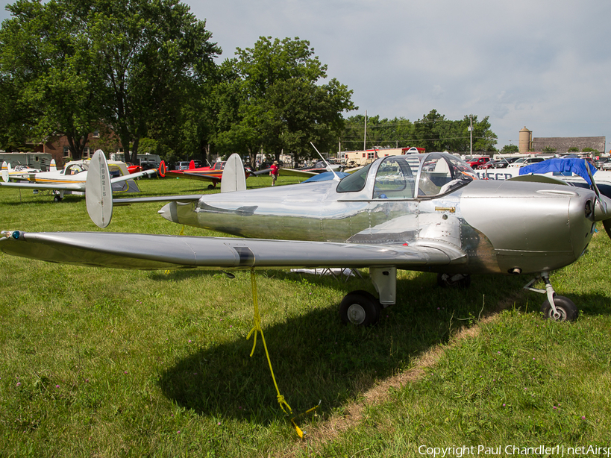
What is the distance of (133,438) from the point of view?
2665 millimetres

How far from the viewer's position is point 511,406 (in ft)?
9.58

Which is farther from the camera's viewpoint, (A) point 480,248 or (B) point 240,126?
(B) point 240,126

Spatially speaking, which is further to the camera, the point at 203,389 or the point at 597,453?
the point at 203,389

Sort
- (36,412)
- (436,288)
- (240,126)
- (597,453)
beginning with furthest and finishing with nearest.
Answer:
1. (240,126)
2. (436,288)
3. (36,412)
4. (597,453)

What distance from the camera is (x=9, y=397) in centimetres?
309

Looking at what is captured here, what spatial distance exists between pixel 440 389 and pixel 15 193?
25.3 meters

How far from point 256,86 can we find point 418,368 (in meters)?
49.0

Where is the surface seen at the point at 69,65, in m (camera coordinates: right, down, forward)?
(-18.88, -13.08, 32.36)

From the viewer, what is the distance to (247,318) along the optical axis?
4.72 meters

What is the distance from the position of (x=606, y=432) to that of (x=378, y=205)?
9.97 feet

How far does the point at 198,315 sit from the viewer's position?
15.9 feet

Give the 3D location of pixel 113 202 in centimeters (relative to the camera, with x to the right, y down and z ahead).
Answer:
(-264, -36, 557)

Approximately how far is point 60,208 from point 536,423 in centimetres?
1664

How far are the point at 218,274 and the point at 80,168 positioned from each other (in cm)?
1754

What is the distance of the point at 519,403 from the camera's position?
2.94 meters

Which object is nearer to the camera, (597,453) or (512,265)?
(597,453)

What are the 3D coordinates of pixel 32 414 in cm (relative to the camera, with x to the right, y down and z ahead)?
(-196, 133, 291)

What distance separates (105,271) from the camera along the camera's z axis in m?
6.83

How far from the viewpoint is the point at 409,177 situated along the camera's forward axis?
4903 mm

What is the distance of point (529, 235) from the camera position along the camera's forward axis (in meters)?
4.23

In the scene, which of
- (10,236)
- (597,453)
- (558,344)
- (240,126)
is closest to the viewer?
(10,236)

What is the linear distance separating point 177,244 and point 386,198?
3133 mm
